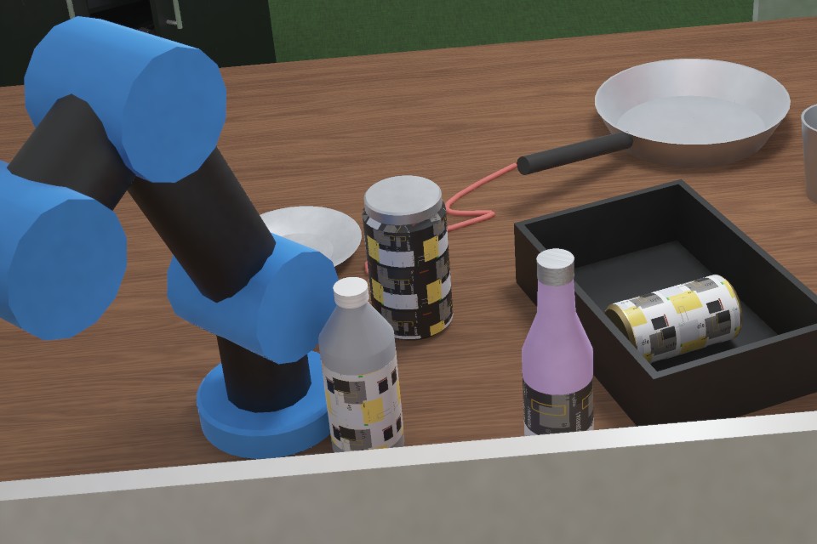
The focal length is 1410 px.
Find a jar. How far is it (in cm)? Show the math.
Position in the image: (408, 256)
Edges: (401, 175), (413, 340)
Apparent size = sqrt((413 - 401)**2 + (340 - 175)**2) = 165 px
True size ~ 16.9 cm
Depth = focal length * true size / apparent size = 1410 * 16.9 / 165 = 144.4 cm
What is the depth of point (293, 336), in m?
1.263
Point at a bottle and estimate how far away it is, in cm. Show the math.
Position in the image: (557, 354)
Edges: (524, 342), (589, 342)
Apparent size = 589 - 524 = 65 px
True size ~ 5.3 cm
Depth = focal length * true size / apparent size = 1410 * 5.3 / 65 = 115.0 cm
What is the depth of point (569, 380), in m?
1.172
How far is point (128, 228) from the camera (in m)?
1.690
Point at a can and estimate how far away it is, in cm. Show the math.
Position in the image: (679, 318)
Edges: (666, 288), (685, 352)
Apparent size = sqrt((685 - 666)**2 + (352 - 288)**2) = 67 px
True size ~ 6.4 cm
Depth = focal length * true size / apparent size = 1410 * 6.4 / 67 = 134.7 cm
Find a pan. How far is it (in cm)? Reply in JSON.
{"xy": [679, 116], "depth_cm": 181.9}
